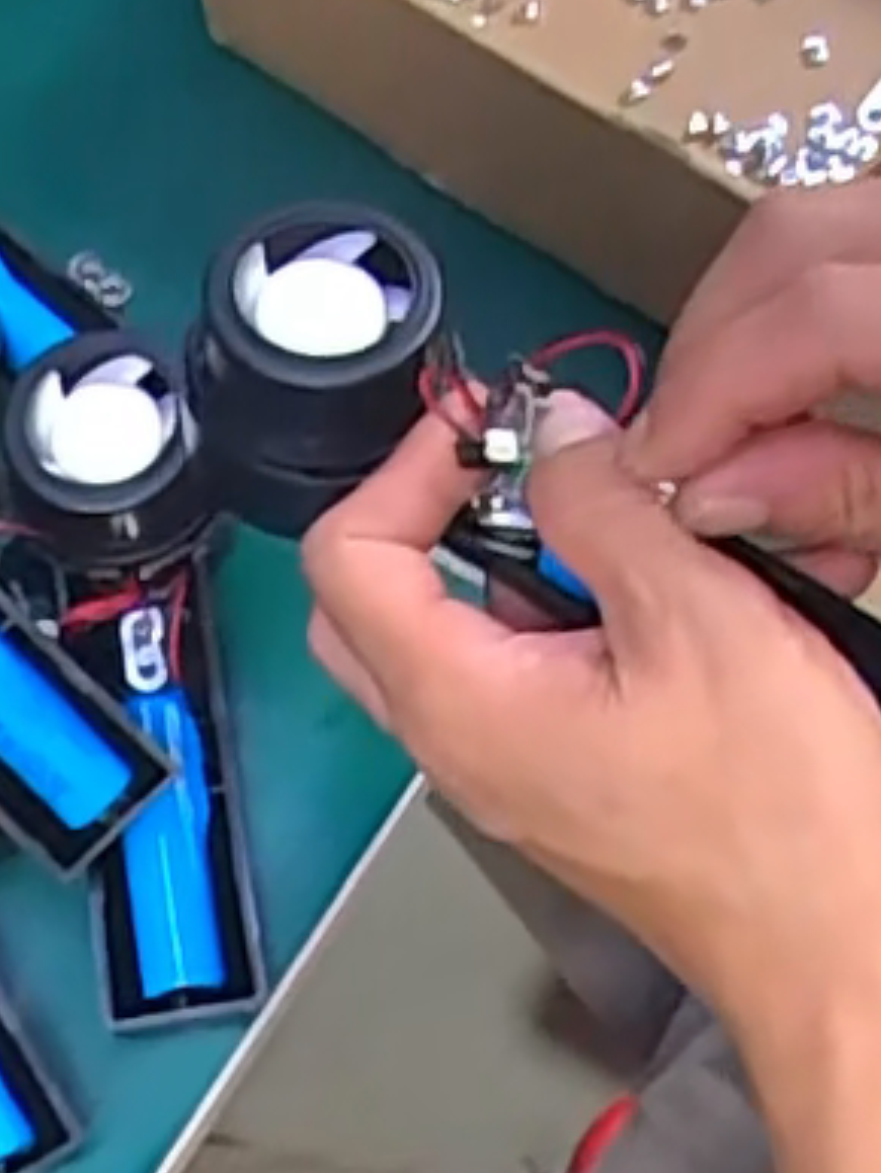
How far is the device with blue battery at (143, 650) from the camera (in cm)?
41.2
